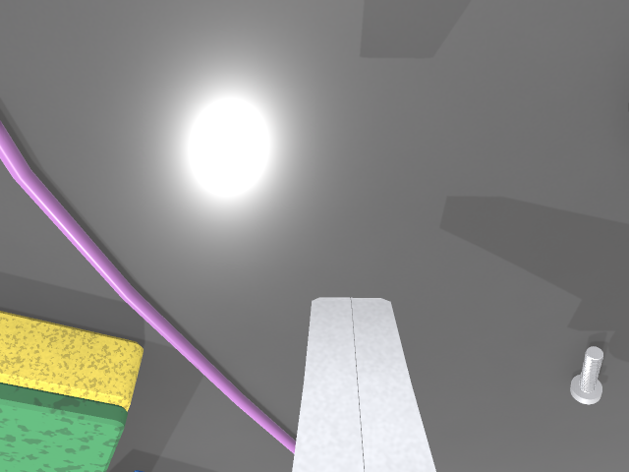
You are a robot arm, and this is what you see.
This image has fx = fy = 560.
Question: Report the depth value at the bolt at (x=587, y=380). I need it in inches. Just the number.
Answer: 7.1

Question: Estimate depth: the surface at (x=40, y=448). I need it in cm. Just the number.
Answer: 16.2

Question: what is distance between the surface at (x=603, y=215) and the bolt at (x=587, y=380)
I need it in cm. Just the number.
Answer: 6.7

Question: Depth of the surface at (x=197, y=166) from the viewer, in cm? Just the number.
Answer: 12.7

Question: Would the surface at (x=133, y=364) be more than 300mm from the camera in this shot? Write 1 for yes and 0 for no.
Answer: 0

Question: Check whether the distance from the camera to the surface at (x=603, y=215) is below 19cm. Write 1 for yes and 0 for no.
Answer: 1

